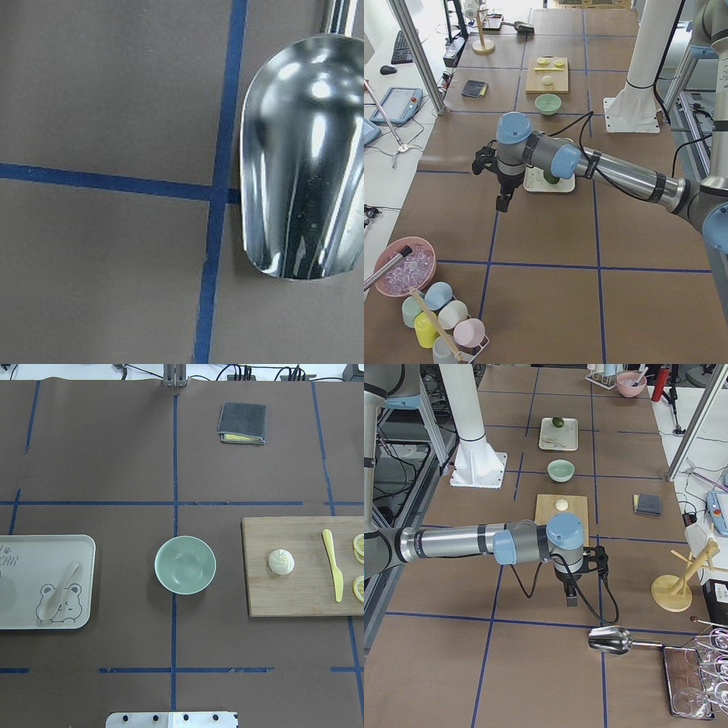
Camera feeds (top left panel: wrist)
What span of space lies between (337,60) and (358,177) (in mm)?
71

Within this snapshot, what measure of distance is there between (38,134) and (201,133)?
0.110m

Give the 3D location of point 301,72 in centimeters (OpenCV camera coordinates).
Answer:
(7.1, -6.5, 37.1)

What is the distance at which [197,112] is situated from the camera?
0.402 meters

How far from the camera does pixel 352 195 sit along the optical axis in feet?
1.217

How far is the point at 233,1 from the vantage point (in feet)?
1.370

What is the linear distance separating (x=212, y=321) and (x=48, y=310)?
0.353ft

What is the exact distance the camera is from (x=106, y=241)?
38.3 cm

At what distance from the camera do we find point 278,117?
37.3cm

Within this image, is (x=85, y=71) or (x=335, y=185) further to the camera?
(x=85, y=71)

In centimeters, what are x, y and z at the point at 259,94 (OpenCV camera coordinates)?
(4.7, -5.3, 37.2)

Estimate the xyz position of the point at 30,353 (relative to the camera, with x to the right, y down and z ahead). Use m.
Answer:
(-0.098, 0.112, 0.366)

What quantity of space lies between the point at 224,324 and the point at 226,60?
177mm

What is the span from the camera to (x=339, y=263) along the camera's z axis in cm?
37.2

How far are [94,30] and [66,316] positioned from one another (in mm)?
195

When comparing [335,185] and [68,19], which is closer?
[335,185]

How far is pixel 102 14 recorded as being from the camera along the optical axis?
1.340 ft

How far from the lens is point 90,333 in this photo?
0.372m

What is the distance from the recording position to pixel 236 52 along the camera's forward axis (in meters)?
0.412

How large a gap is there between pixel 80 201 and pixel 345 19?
19.6 centimetres

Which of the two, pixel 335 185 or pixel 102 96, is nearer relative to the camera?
pixel 335 185
